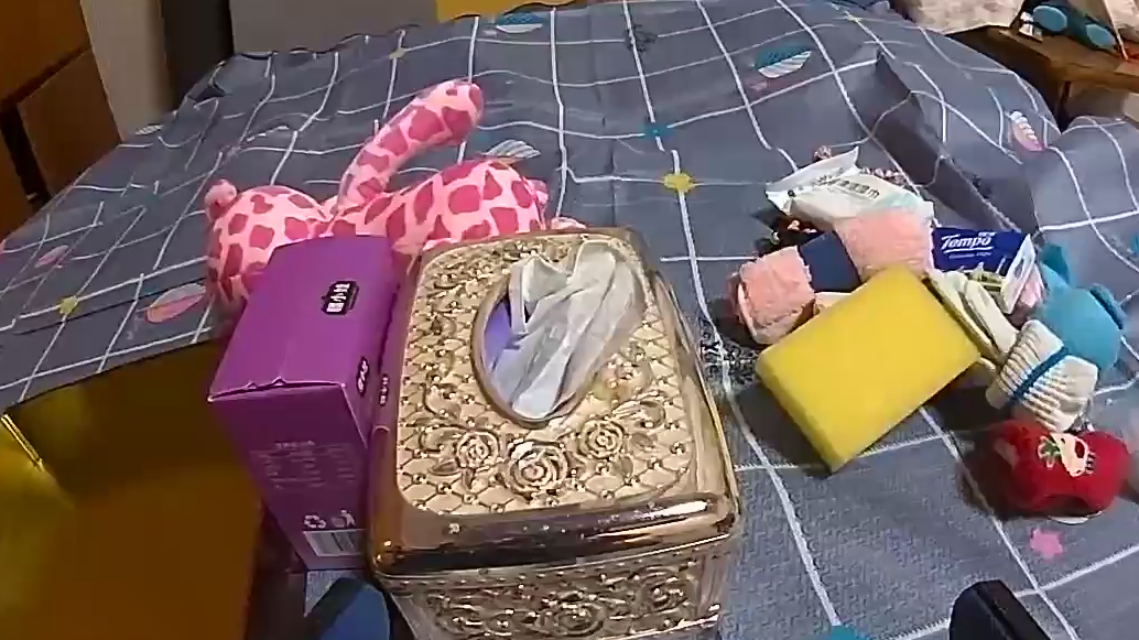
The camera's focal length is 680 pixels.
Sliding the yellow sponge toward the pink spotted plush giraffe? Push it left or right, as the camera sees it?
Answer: left
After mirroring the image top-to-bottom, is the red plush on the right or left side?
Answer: right
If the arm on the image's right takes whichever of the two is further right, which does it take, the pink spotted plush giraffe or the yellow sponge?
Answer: the yellow sponge
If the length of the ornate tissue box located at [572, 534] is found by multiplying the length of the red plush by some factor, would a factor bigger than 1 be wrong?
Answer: no
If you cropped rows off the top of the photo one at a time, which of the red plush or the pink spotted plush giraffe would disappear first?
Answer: the pink spotted plush giraffe
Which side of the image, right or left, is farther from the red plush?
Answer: left
